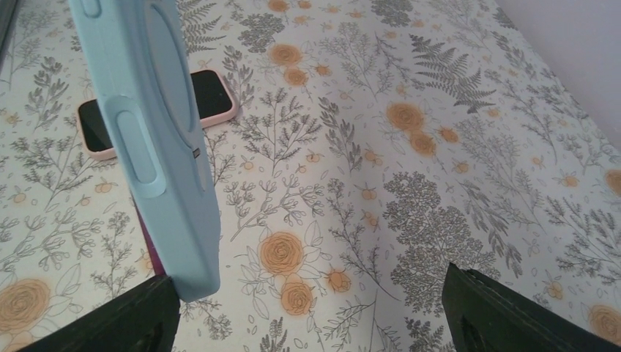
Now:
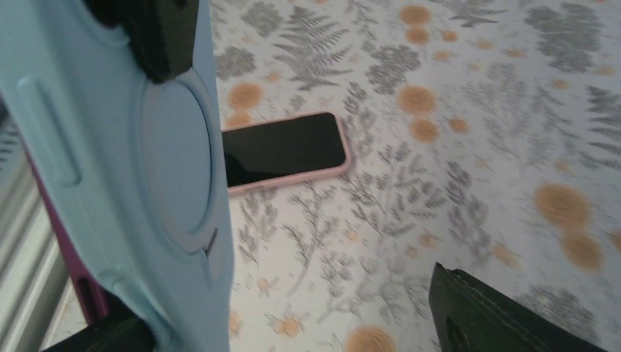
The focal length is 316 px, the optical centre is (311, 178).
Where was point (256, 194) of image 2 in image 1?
hidden
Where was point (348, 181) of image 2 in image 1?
[238, 124]
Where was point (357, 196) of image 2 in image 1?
[248, 134]
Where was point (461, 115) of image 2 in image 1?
[323, 62]
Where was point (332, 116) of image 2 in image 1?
[214, 73]
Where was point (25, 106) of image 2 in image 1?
moved
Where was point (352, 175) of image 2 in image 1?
[240, 119]
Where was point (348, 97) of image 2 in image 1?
[226, 58]
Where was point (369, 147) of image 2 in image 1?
[251, 95]
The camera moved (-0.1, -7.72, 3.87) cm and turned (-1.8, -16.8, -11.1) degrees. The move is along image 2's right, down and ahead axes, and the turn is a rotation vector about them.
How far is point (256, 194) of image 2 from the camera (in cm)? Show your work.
In image 1: hidden, so can't triangulate
Depth by eye ≈ 30.9 cm
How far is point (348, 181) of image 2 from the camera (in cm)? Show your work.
In image 1: (238, 124)
Lens distortion: small
Corrected for the turn = (238, 124) rotated by (1.8, 16.8, 11.1) degrees = (344, 111)
Shift in y = 111 - 181 = -70 px
Pixels from centre = 111 - 178 = -67 px
Depth = (focal length * move down - pixels from centre * move ahead) / shift = (316 * (-7.72) - (-67) * 3.87) / (-70) = (-2439.52 - (-259.29)) / (-70) = -2180.23 / (-70) = 31.1 cm
